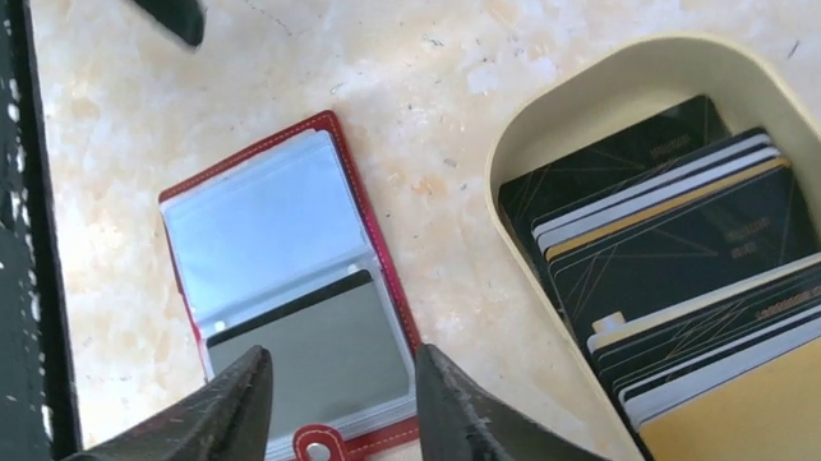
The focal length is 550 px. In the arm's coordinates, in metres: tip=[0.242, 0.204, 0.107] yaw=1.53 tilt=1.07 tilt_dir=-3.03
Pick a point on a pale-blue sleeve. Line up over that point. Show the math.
Pale-blue sleeve: at (256, 235)
Where the gripper would land: (403, 369)
Offset right in the picture ≈ -0.071 m
Offset up in the picture ≈ 0.063 m
Picture right, in the arm's axes = (cos(yaw), sin(yaw)) = (cos(1.53), sin(1.53)) = (0.041, 0.999)
Picture up, in the arm's axes = (-sin(yaw), cos(yaw)) = (-0.999, 0.041)
Move = offset right · picture right + offset up · picture up = -0.071 · (0.041, 0.999) + 0.063 · (-0.999, 0.041) = (-0.066, -0.068) m
Goal = tip + move = (0.242, 0.204) + (-0.066, -0.068) = (0.176, 0.136) m
Length of the move = √((-0.066)² + (-0.068)²) = 0.095 m
Lined up already (within 0.02 m)? 0.095 ≥ 0.02, so no
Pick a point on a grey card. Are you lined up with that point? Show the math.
Grey card: at (314, 349)
Where the gripper would land: (403, 369)
Offset right in the picture ≈ -0.039 m
Offset up in the picture ≈ 0.008 m
Picture right, in the arm's axes = (cos(yaw), sin(yaw)) = (cos(1.53), sin(1.53)) = (0.041, 0.999)
Picture up, in the arm's axes = (-sin(yaw), cos(yaw)) = (-0.999, 0.041)
Move = offset right · picture right + offset up · picture up = -0.039 · (0.041, 0.999) + 0.008 · (-0.999, 0.041) = (-0.010, -0.039) m
Goal = tip + move = (0.242, 0.204) + (-0.010, -0.039) = (0.232, 0.165) m
Length of the move = √((-0.010)² + (-0.039)²) = 0.040 m
Lined up (within 0.02 m)? 0.040 ≥ 0.02, so no
